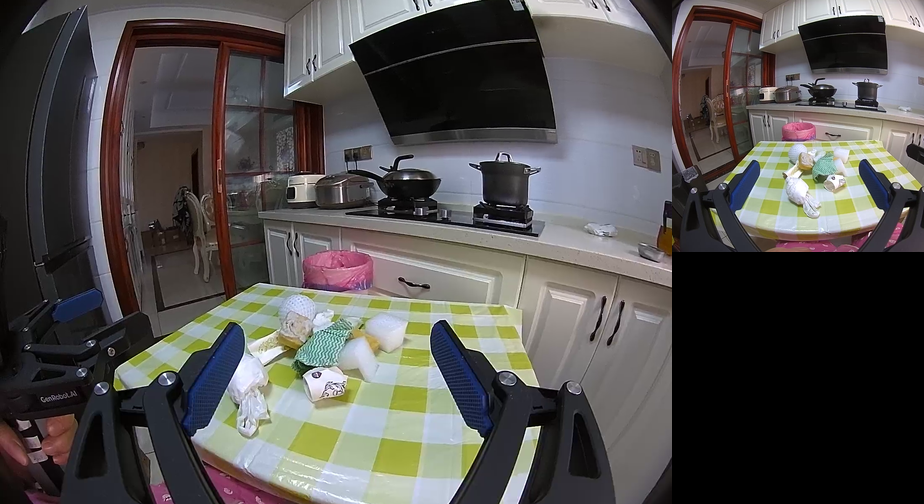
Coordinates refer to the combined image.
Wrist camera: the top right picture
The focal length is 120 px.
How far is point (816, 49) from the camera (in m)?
1.117
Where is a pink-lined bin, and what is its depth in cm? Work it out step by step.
Pixel: (799, 132)
Edges: (782, 131), (816, 131)
Size in the image = 816 − 782 = 34 px
Actual size ≈ 23.7 cm
Distance = focal length × actual size ÷ size in the image = 120 × 23.7 ÷ 34 = 83.6 cm
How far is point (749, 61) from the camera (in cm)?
142.7
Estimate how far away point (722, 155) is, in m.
1.649
